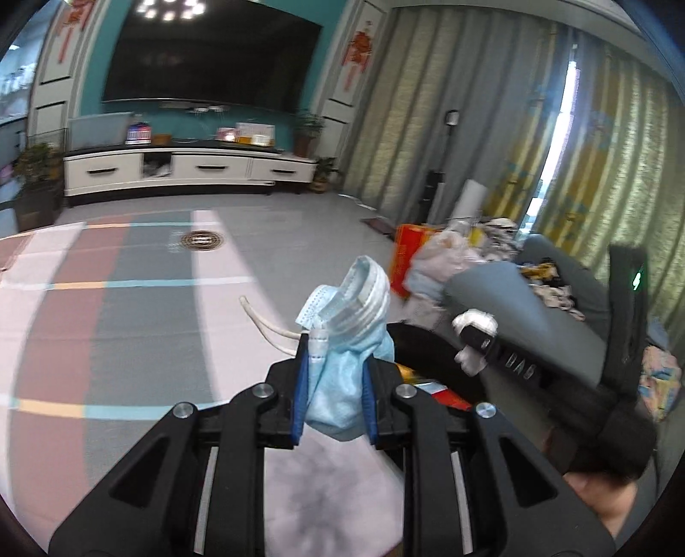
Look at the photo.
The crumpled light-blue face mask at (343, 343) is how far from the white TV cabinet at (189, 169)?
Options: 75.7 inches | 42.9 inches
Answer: 75.7 inches
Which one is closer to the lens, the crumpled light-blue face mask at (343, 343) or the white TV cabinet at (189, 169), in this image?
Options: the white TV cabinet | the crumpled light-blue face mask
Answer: the crumpled light-blue face mask
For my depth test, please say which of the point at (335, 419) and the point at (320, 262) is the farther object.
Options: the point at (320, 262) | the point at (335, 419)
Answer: the point at (320, 262)
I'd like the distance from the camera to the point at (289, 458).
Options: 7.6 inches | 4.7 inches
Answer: 7.6 inches
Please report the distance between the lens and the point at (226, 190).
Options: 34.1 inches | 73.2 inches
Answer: 73.2 inches
